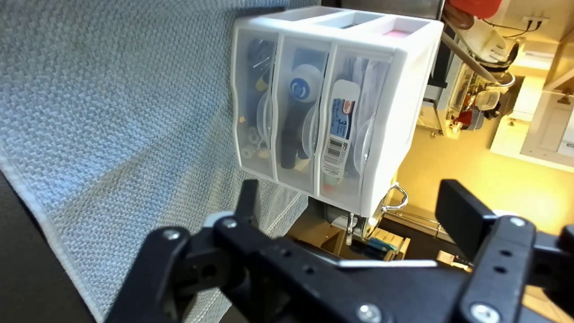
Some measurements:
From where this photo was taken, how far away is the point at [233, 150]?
About 391 millimetres.

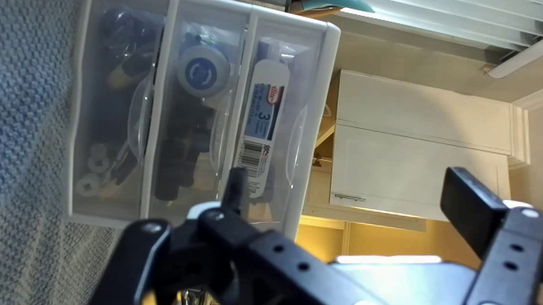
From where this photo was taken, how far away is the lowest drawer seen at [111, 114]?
About 255 millimetres.

